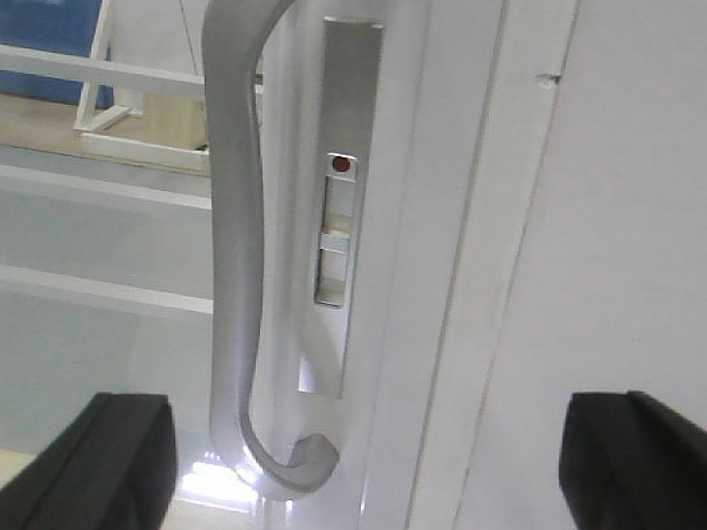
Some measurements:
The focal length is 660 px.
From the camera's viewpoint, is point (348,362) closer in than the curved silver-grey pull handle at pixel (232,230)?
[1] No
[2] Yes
1
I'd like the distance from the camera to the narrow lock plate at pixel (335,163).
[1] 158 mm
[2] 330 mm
2
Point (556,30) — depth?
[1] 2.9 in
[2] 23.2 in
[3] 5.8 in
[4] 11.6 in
4
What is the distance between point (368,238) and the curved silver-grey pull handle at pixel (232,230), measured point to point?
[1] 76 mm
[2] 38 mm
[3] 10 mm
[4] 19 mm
1
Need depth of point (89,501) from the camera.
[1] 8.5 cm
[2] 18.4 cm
1
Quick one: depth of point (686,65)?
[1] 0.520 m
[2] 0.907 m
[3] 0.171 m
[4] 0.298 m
4
